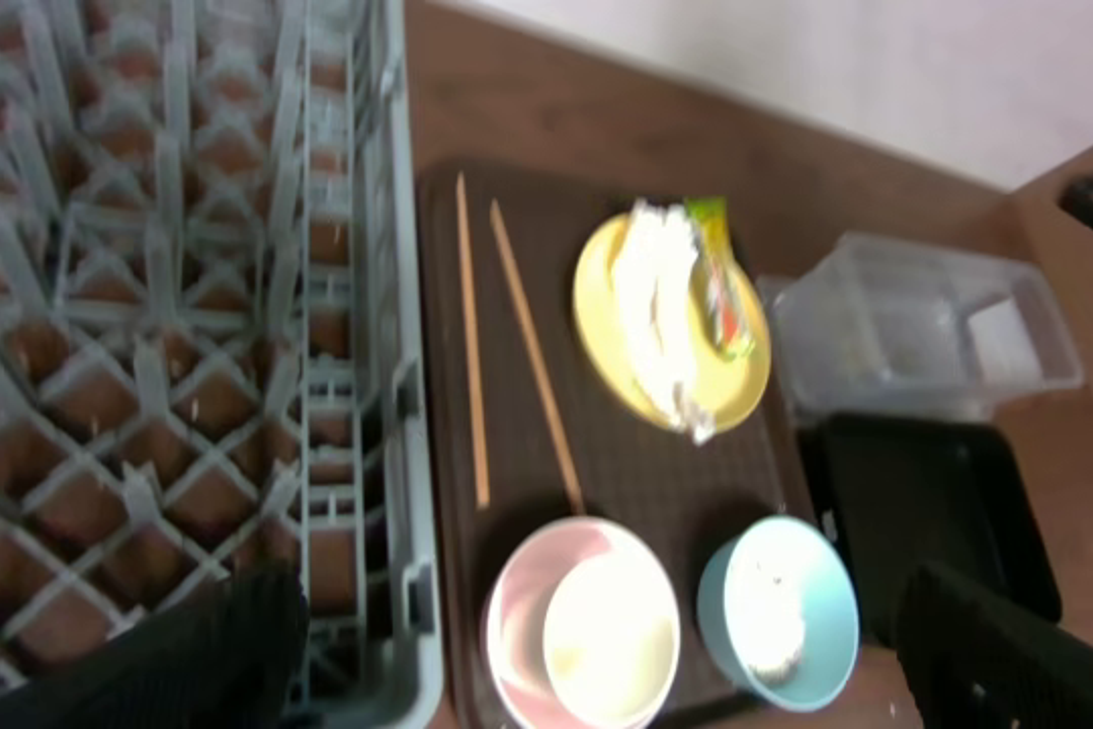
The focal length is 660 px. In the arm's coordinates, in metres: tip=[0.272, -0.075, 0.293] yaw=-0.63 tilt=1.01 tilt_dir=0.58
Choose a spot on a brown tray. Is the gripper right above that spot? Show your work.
Brown tray: at (683, 493)
Going straight down, the gripper lands at: (296, 659)
Offset right in the picture ≈ 0.246 m
Offset up in the picture ≈ 0.120 m
Picture right, in the arm's axes = (cos(yaw), sin(yaw)) = (cos(-0.63), sin(-0.63)) = (0.808, -0.589)
Picture up, in the arm's axes = (-sin(yaw), cos(yaw)) = (0.589, 0.808)
Move = offset right · picture right + offset up · picture up = 0.246 · (0.808, -0.589) + 0.120 · (0.589, 0.808) = (0.269, -0.048) m
Target = tip + move = (0.272, -0.075) + (0.269, -0.048) = (0.541, -0.123) m
Length of the move = √(0.269² + (-0.048)²) = 0.273 m
Lined up (within 0.02 m)? 0.273 ≥ 0.02, so no
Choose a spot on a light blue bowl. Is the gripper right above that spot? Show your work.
Light blue bowl: at (782, 535)
Going straight down, the gripper lands at: (296, 659)
Offset right in the picture ≈ 0.309 m
Offset up in the picture ≈ 0.089 m
Picture right, in the arm's axes = (cos(yaw), sin(yaw)) = (cos(-0.63), sin(-0.63)) = (0.808, -0.589)
Picture up, in the arm's axes = (-sin(yaw), cos(yaw)) = (0.589, 0.808)
Move = offset right · picture right + offset up · picture up = 0.309 · (0.808, -0.589) + 0.089 · (0.589, 0.808) = (0.302, -0.110) m
Target = tip + move = (0.272, -0.075) + (0.302, -0.110) = (0.574, -0.185) m
Length of the move = √(0.302² + (-0.110)²) = 0.321 m
Lined up (within 0.02 m)? 0.321 ≥ 0.02, so no
